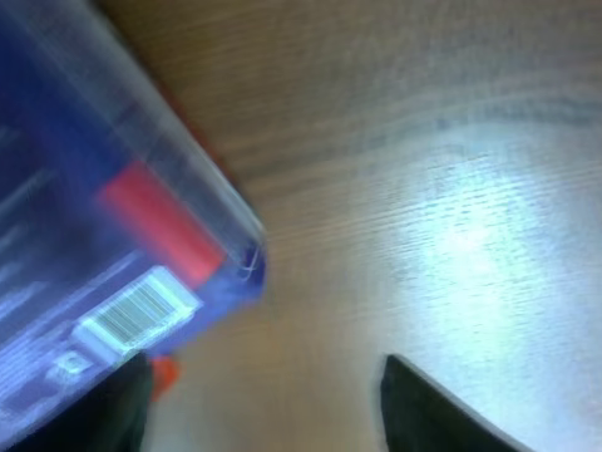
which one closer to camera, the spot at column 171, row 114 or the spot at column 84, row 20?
the spot at column 84, row 20

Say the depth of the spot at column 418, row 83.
approximately 5.6 inches

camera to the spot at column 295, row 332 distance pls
approximately 7.6 inches

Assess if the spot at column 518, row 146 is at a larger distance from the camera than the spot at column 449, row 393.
no

